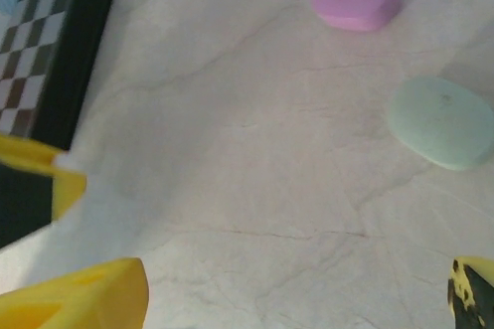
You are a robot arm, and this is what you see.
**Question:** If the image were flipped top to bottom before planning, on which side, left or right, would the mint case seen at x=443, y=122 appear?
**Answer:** right

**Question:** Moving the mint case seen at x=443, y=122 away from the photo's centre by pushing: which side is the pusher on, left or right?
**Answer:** left

